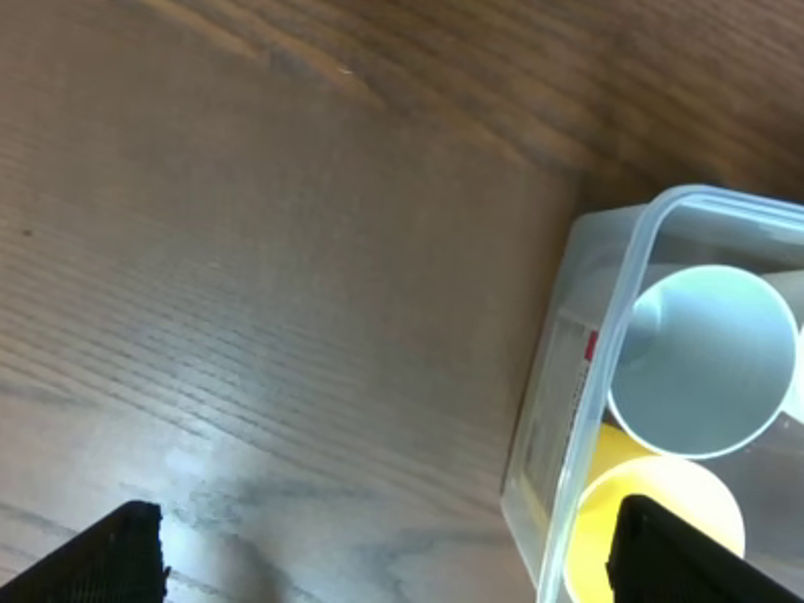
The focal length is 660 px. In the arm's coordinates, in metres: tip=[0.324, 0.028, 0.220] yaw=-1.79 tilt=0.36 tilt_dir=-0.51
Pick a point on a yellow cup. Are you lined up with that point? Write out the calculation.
Yellow cup: at (627, 471)
Where the gripper would land: (322, 312)
Error right in the image ~ 0.129 m
Error up in the image ~ -0.061 m
Image right, in the arm's axes = (cos(yaw), sin(yaw)) = (cos(-1.79), sin(-1.79)) = (-0.217, -0.976)
Image up, in the arm's axes = (-sin(yaw), cos(yaw)) = (0.976, -0.217)
Move = error right * image right + error up * image up = 0.129 * (-0.217, -0.976) + (-0.061) * (0.976, -0.217) = (-0.088, -0.113) m
Goal = tip + move = (0.324, 0.028) + (-0.088, -0.113) = (0.236, -0.085) m
Distance to move = sqrt((-0.088)**2 + (-0.113)**2) = 0.143 m
Lined up (within 0.02 m)? 0.143 >= 0.02, so no
